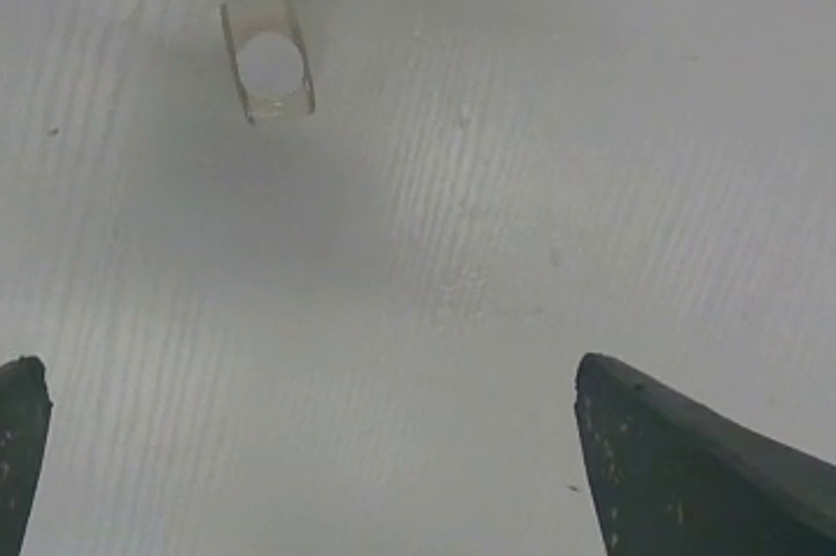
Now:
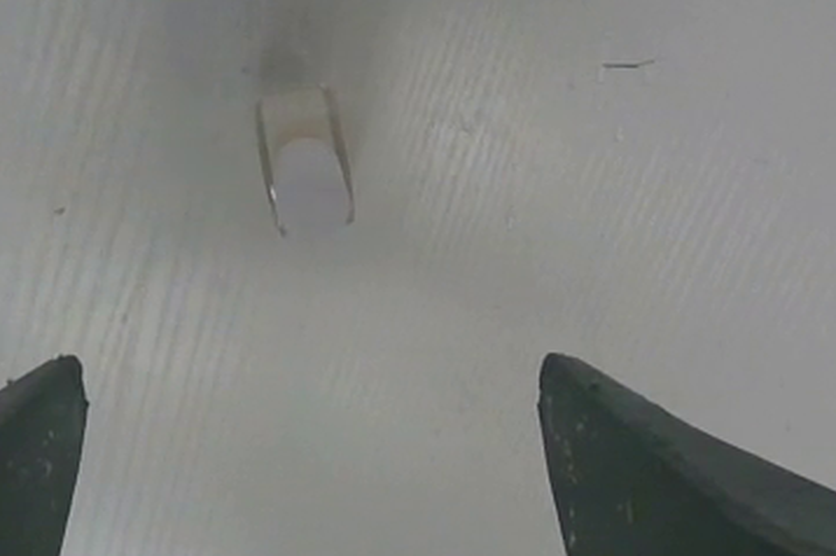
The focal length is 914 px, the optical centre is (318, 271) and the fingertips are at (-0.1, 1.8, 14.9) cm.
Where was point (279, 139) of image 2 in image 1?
[245, 37]
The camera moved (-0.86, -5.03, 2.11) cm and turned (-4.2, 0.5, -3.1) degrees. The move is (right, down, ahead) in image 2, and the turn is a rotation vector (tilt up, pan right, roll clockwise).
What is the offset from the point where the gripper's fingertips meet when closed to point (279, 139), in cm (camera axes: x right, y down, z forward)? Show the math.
In image 1: (245, 37)
Lens distortion: small
Without the rotation = (245, 37) rotated by (4.2, -0.5, 3.1) degrees = (250, -40)
Disparity in y = -40 − 139 = -179 px
Pixels from centre = -40 − 271 = -311 px
Depth = (focal length × move down − pixels from centre × move ahead) / disparity = (914 × (-5.03) − (-311) × 2.11) / (-179) = (-4597.42 − (-656.21)) / (-179) = -3941.21 / (-179) = 22.0 cm
Right of the camera = (x − centre x) × depth / focal length = (279 − 318) × 22.0 / 914 = -0.9 cm
Down from the camera = (y − centre y) × depth / focal length = (139 − 271) × 22.0 / 914 = -3.2 cm
From the fingertips = (right, down, depth) − fingertips = (-0.9, -3.2, 22.0) − (-0.1, 1.8, 14.9) = (-0.8, -5.0, 7.1) cm
If I closed now, would that point be between the fingertips? no
